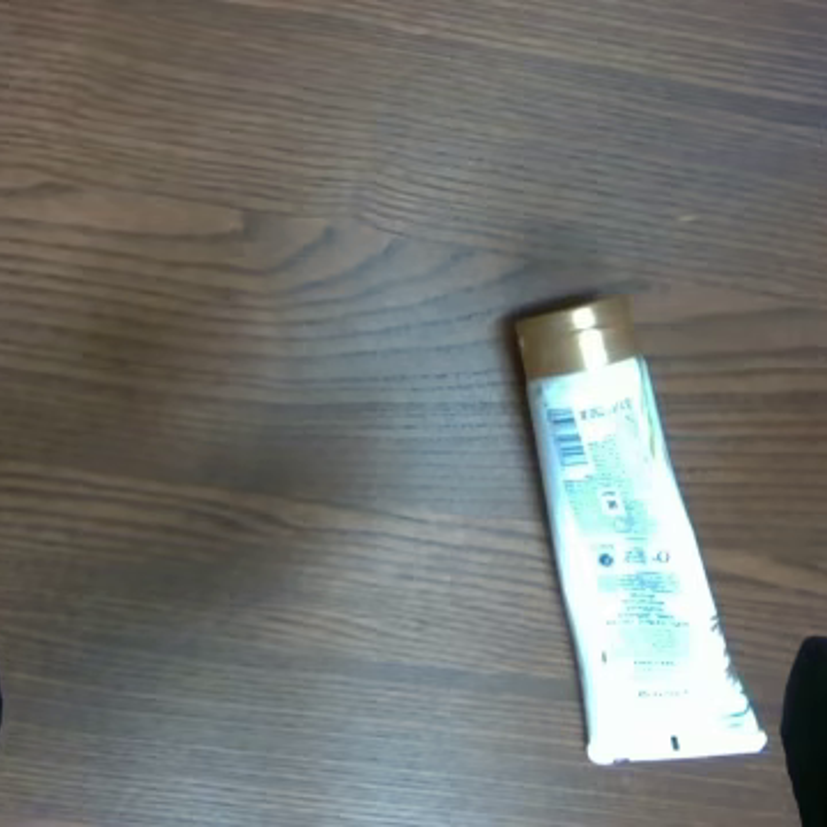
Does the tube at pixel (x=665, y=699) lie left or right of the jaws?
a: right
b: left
a
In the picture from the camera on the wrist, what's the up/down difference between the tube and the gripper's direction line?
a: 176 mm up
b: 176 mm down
b
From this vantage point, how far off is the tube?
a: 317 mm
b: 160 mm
a
